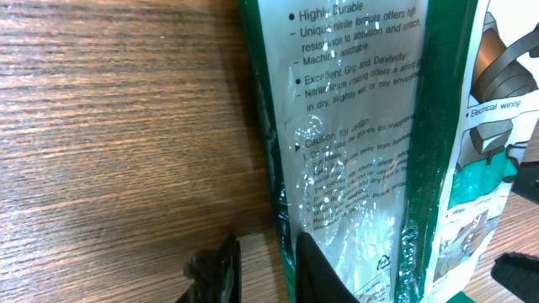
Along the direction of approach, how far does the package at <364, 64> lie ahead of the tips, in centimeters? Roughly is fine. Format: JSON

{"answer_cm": 1}

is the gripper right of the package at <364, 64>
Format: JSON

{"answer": false}

